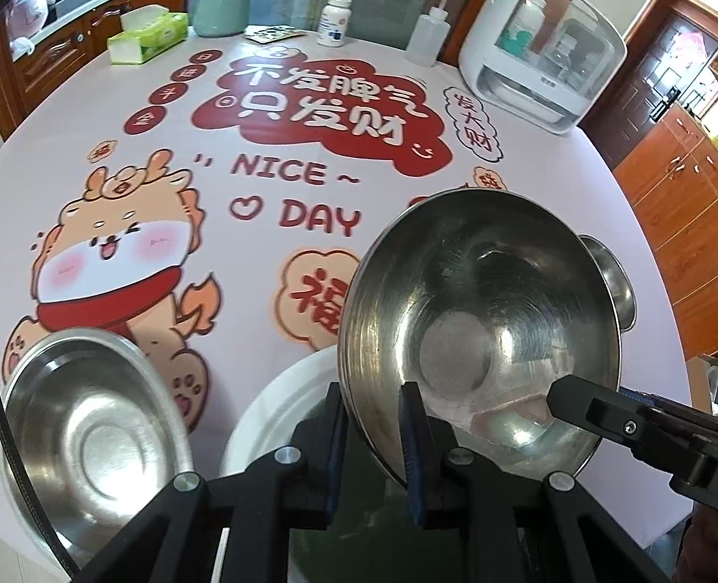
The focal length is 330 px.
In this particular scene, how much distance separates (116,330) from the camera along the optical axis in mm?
198

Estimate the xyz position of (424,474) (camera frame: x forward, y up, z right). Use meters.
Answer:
(0.071, -0.045, 0.016)

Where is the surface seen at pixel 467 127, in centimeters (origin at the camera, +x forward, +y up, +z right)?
(44.0, 25.0, 16.1)

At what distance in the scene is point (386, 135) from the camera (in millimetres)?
373

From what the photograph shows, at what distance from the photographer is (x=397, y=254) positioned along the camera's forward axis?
12.8cm

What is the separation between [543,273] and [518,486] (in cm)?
10.3

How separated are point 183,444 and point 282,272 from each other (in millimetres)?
150

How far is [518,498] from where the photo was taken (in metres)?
0.062

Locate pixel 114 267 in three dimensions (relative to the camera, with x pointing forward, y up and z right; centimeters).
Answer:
(21.9, 2.3, -20.1)

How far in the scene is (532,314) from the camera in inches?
5.72

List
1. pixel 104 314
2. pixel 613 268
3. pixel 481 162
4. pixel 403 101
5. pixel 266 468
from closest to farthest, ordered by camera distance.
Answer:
pixel 266 468 < pixel 104 314 < pixel 613 268 < pixel 481 162 < pixel 403 101

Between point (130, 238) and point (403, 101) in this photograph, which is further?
point (403, 101)

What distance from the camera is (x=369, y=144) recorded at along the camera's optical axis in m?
0.356

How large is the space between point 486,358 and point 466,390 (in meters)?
0.020

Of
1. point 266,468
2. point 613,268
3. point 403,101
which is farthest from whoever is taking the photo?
point 403,101

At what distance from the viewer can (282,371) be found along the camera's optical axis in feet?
0.713

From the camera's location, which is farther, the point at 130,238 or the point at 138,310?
the point at 130,238

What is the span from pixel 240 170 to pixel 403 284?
0.236 meters

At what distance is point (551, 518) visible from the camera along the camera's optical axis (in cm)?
5.1

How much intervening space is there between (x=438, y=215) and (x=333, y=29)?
55.9cm

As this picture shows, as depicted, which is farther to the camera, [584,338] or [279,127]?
[279,127]

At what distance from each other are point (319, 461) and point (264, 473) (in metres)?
0.015

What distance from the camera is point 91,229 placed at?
22.8cm
